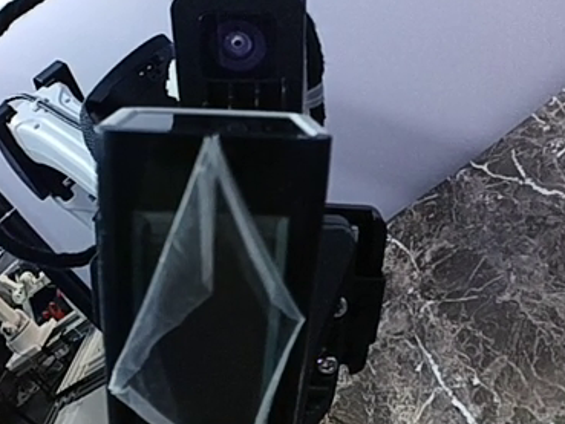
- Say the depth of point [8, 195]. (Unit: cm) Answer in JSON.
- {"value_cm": 78}
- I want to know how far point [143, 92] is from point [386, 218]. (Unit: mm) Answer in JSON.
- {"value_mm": 632}
